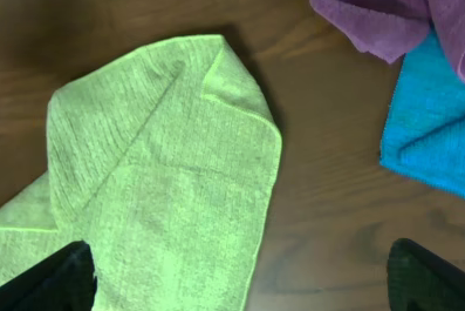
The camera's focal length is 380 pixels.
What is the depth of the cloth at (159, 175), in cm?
38.8
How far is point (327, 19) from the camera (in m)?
0.363
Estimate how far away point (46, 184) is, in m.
0.400
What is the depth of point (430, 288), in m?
0.075
